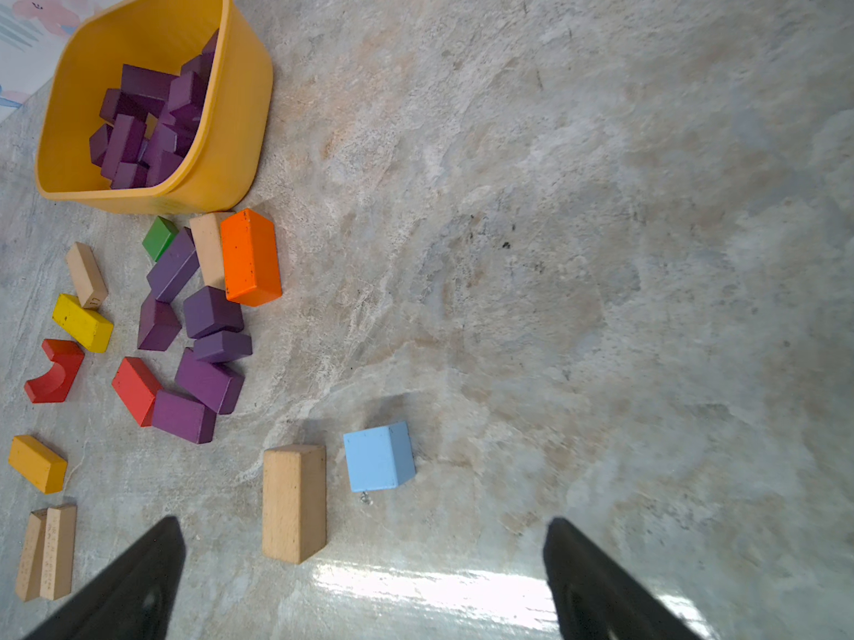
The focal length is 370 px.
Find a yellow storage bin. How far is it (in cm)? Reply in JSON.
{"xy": [145, 33], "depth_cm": 34.9}
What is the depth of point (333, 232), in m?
0.295
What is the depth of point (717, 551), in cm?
17.7
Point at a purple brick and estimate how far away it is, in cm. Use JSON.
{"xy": [211, 381], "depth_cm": 31.1}
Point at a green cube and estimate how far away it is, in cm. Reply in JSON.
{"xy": [163, 230], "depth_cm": 36.4}
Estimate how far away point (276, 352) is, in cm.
30.5
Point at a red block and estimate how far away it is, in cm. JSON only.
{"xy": [134, 383], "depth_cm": 35.4}
